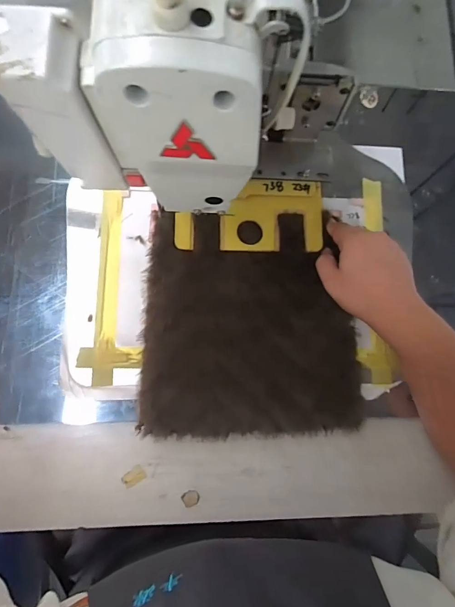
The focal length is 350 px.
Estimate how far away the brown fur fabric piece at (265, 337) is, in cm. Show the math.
Opposite edges: (212, 215), (212, 437)
Actual size ≈ 26.3 cm
Size in pixels = 437 - 215 = 222 px
Distance = focal length × actual size / size in pixels = 350 × 26.3 / 222 = 41.5 cm
